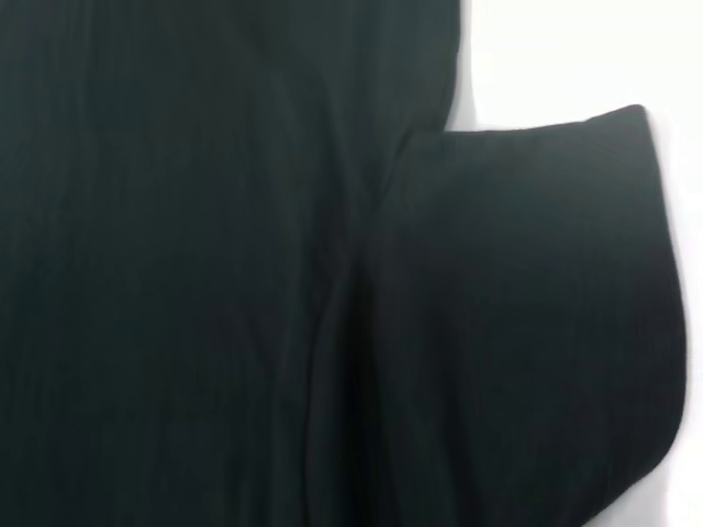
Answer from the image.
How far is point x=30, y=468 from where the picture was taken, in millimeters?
331 mm
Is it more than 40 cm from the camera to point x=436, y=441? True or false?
False
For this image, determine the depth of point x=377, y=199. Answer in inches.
11.0 in
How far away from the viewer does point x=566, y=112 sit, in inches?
9.9 in
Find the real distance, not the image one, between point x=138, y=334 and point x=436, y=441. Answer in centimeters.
15.7 cm
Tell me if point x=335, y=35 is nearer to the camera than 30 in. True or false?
True
